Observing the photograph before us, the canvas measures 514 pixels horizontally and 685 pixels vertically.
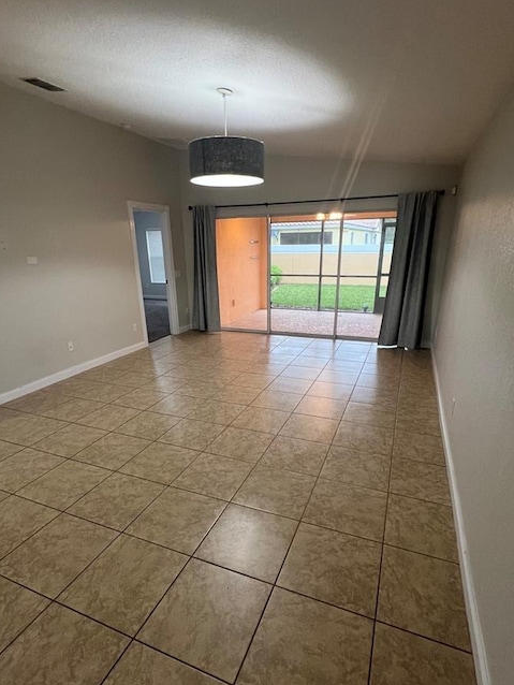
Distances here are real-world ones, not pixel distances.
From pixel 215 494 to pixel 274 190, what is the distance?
4.96 metres

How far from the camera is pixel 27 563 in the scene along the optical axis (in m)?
1.74

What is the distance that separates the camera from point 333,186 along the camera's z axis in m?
5.63

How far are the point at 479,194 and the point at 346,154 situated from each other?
8.33ft

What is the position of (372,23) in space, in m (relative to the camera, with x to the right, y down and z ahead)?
(0.52, -1.42, 1.82)

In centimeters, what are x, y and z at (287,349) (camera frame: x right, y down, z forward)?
(45, 15, 559)

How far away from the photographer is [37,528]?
6.46 feet

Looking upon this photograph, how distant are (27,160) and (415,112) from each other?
364 cm

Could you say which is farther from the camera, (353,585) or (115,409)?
(115,409)

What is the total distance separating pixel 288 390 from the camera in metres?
3.97

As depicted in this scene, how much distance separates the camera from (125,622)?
145 centimetres

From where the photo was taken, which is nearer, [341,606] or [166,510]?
[341,606]

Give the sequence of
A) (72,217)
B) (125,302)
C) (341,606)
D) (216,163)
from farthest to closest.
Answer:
(125,302)
(72,217)
(216,163)
(341,606)

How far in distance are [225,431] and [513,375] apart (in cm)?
217

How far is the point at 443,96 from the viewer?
2.60 meters

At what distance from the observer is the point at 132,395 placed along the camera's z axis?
3881 millimetres

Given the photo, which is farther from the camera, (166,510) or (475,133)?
(475,133)

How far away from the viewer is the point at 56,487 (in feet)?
7.66

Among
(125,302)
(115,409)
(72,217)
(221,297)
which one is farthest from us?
(221,297)

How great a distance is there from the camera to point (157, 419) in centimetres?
332

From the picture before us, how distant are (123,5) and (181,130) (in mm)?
2917

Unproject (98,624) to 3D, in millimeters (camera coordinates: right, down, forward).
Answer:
(-690, 1226, 1437)

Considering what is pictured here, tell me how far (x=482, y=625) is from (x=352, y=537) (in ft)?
2.27
